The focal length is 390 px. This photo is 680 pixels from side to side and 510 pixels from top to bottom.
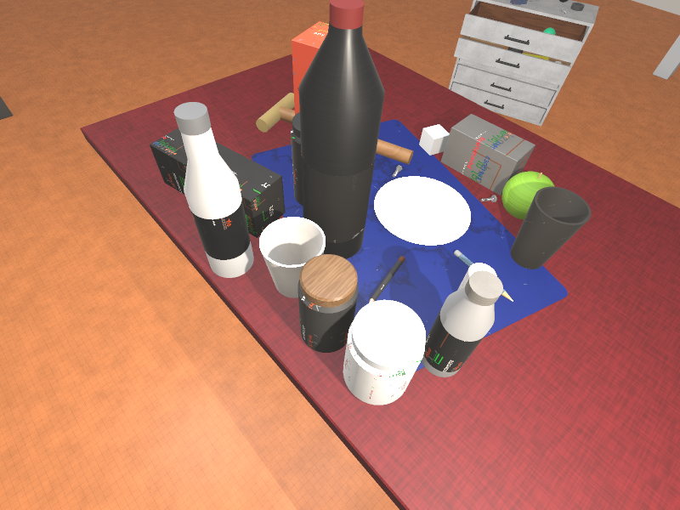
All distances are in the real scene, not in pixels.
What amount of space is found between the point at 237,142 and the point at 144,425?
2.948ft

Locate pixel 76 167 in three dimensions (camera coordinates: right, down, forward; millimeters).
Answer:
(-1228, -409, 1796)

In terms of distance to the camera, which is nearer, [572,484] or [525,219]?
[572,484]

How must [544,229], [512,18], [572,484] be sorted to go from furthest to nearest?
[512,18]
[544,229]
[572,484]

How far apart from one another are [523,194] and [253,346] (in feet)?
3.255

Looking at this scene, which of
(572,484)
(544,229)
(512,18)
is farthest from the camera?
(512,18)

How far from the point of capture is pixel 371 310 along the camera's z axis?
380 millimetres

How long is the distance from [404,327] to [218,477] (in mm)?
951

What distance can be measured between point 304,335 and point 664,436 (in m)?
0.412

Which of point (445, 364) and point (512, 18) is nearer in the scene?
point (445, 364)

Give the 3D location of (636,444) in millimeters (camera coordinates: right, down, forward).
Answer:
(320, 205, 417)

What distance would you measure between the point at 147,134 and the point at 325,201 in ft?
1.468

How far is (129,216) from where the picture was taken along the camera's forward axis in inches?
63.90

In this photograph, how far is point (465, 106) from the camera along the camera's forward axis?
2.715 ft

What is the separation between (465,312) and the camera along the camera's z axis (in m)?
0.358

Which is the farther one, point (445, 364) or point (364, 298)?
point (364, 298)

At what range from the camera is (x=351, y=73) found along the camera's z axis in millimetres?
356

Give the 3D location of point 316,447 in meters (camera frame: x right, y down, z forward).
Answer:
(-0.067, 0.553, 1.109)

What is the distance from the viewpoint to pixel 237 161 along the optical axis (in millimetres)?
559

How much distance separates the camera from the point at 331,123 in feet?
1.243

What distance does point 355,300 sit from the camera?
401 mm

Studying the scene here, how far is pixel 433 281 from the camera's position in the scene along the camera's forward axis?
1.761 feet

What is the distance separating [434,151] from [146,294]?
1.157 m
